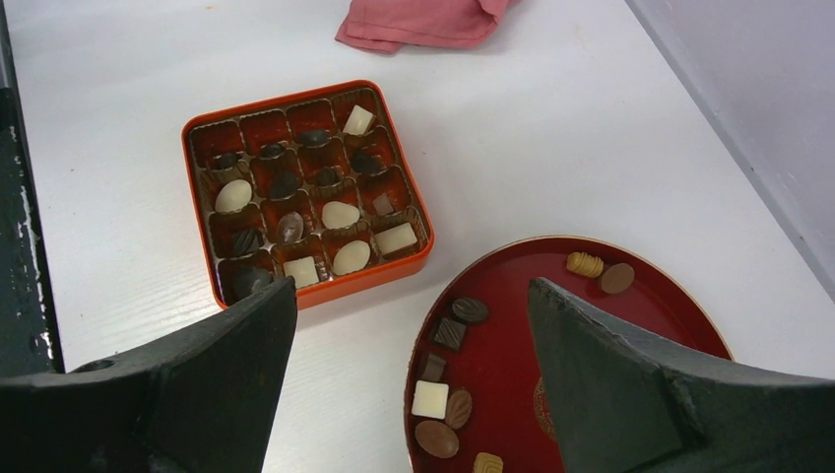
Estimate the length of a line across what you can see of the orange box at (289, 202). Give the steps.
Real span ≈ 18.1 cm
Edge pixels: (199, 224), (410, 174)
Apparent span = √((410 − 199)² + (224 − 174)²) = 217 px
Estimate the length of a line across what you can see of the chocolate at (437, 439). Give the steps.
Real span ≈ 3.7 cm
Edge pixels: (416, 425), (456, 452)
Apparent span = √((456 − 416)² + (452 − 425)²) = 48 px
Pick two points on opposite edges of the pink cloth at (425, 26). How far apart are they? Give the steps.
Real span ≈ 17.6 cm
Edge pixels: (341, 26), (497, 26)
Apparent span = 497 − 341 = 156 px
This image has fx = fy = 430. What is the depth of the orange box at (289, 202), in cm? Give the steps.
Distance = focal length × real span / apparent span = 430 × 18.1 / 217 = 35.9 cm
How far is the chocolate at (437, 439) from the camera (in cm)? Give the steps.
Distance = focal length × real span / apparent span = 430 × 3.7 / 48 = 33.1 cm
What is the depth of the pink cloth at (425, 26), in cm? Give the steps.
Distance = focal length × real span / apparent span = 430 × 17.6 / 156 = 48.5 cm
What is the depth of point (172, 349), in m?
0.085
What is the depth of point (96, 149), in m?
0.414
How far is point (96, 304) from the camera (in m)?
0.368
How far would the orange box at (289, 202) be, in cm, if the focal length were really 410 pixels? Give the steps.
Distance = focal length × real span / apparent span = 410 × 18.1 / 217 = 34.2 cm
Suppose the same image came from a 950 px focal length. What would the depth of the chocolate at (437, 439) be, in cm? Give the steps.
Distance = focal length × real span / apparent span = 950 × 3.7 / 48 = 73.2 cm
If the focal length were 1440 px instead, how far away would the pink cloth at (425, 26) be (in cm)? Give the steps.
Distance = focal length × real span / apparent span = 1440 × 17.6 / 156 = 162.5 cm
